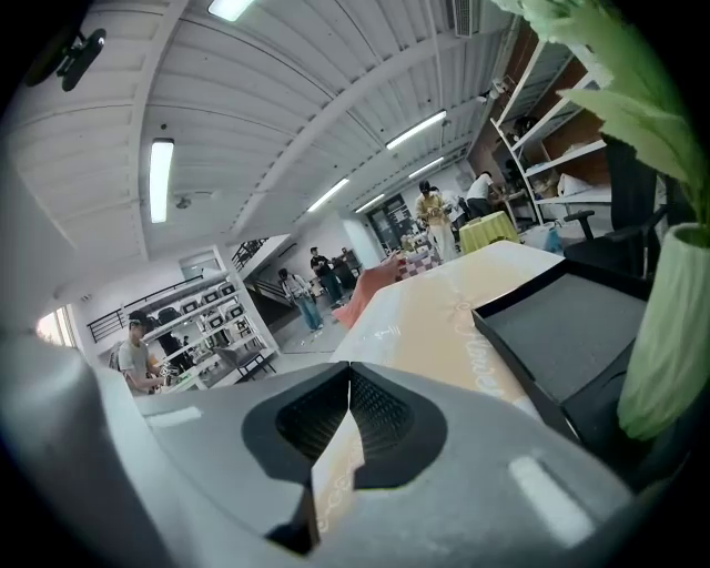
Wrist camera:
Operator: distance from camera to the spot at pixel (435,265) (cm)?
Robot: Roughly 158.8 cm.
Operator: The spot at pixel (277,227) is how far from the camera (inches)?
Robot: Roughly 178.0 in.
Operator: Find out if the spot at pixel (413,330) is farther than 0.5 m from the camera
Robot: No.
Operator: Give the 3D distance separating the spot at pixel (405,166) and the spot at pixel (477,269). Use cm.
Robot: Roughly 539.7 cm.
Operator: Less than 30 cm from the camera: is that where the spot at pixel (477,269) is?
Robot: No.
